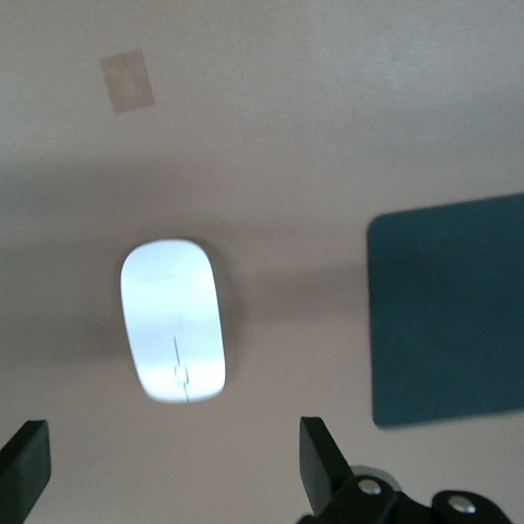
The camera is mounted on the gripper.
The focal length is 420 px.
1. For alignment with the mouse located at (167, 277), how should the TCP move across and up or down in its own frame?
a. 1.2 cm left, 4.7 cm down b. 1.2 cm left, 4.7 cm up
b.
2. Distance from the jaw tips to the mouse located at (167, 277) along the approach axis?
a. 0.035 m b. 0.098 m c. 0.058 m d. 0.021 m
b.
